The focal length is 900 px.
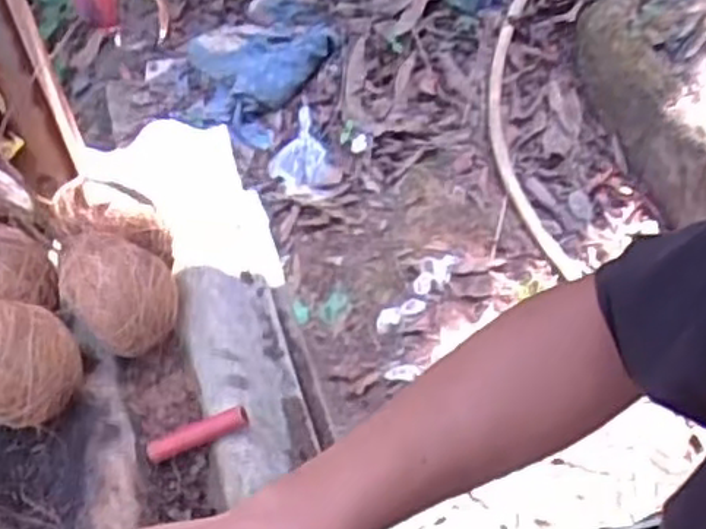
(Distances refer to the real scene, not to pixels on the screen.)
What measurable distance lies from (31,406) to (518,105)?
1399mm

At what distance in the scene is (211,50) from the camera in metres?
1.783

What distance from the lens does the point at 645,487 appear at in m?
1.170

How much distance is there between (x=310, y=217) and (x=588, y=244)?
18.65 inches

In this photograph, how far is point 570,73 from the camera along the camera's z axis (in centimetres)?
174.9

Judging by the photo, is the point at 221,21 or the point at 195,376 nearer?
the point at 195,376

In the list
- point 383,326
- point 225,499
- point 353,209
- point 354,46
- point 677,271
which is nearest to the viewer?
point 677,271

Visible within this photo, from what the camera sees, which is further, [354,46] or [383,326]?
[354,46]

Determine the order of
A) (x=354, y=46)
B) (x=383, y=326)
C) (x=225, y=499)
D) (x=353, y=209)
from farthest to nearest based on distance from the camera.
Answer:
1. (x=354, y=46)
2. (x=353, y=209)
3. (x=383, y=326)
4. (x=225, y=499)

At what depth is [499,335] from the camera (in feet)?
1.492

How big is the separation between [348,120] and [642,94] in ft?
1.703

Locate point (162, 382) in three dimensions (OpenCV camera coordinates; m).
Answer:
(-0.112, 0.070, 0.526)

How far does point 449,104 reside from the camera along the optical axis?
5.701 ft

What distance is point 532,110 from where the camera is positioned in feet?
5.688

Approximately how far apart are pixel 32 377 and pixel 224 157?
10.33 inches

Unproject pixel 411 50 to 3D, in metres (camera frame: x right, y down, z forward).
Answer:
(0.114, -0.418, 1.799)

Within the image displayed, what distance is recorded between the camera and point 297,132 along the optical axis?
1.714m

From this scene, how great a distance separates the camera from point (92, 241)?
0.524 metres

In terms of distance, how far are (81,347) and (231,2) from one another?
148.0 cm

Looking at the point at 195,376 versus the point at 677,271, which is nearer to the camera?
the point at 677,271

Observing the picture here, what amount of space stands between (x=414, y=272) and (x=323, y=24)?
0.574 metres

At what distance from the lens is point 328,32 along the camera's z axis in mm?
1757

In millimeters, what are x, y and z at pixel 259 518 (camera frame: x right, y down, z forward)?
(-39, 105, 366)
